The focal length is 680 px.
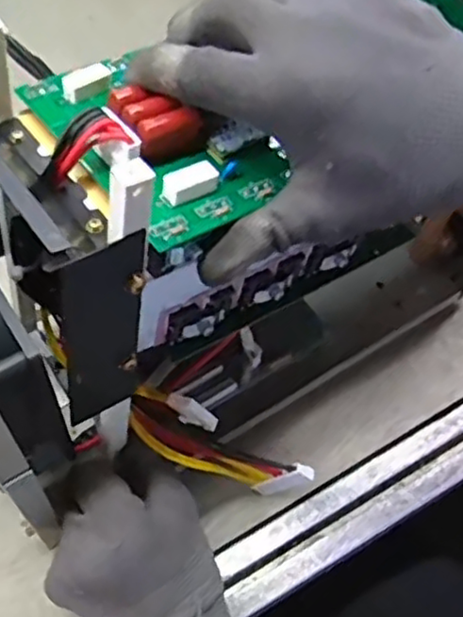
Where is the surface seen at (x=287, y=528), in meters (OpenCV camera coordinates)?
(0.033, 0.140, 0.431)

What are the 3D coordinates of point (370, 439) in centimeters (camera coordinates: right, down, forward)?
(9.0, 9.0, 47.3)

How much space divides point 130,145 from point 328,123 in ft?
0.254

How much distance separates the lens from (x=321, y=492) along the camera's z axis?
44.6cm

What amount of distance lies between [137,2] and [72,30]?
0.074m

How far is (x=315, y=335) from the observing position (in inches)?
18.50

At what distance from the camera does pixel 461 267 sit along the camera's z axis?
52.8cm

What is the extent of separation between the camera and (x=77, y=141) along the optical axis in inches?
10.94

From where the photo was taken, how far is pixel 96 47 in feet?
2.223

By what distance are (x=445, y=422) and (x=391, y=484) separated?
2.27 inches

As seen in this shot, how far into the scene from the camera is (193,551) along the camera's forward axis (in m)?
0.362

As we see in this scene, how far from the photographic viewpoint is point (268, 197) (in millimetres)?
295

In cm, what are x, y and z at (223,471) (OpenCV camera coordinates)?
(-0.7, 9.9, 40.9)

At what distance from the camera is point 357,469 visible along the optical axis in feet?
1.516

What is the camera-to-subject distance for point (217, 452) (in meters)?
0.401
